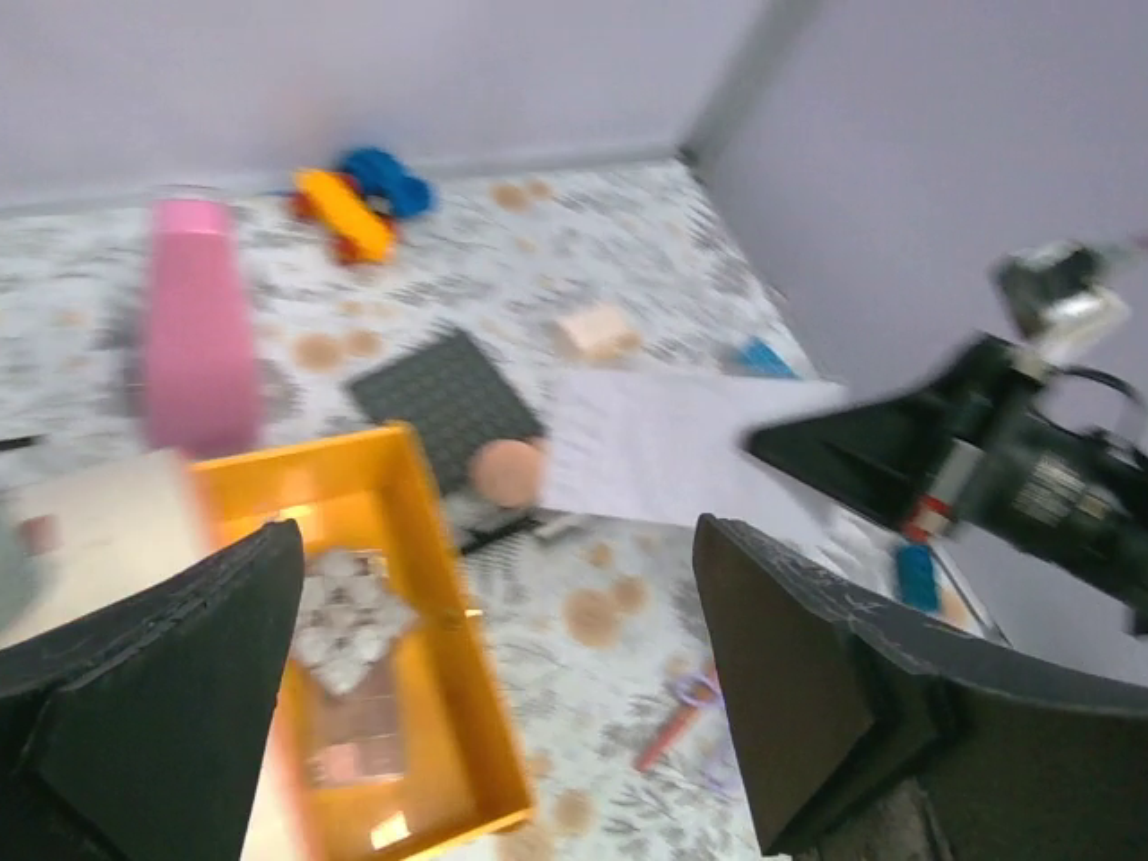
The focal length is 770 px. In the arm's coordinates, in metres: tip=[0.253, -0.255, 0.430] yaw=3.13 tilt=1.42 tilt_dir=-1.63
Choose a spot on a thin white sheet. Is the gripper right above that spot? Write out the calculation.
Thin white sheet: at (659, 440)
Where the gripper would land: (330, 767)
Gap right in the picture ≈ 0.138 m
Gap up in the picture ≈ 0.148 m
Picture right, in the arm's axes = (cos(yaw), sin(yaw)) = (cos(3.13), sin(3.13)) = (-1.000, 0.012)
Picture up, in the arm's axes = (-sin(yaw), cos(yaw)) = (-0.012, -1.000)
Move = gap right × picture right + gap up × picture up = 0.138 × (-1.000, 0.012) + 0.148 × (-0.012, -1.000) = (-0.140, -0.146) m
New position = tip + move = (0.253, -0.255) + (-0.140, -0.146) = (0.113, -0.401) m
Length of the move = √((-0.140)² + (-0.146)²) = 0.202 m
Lined up (within 0.02 m)? 0.202 ≥ 0.02, so no
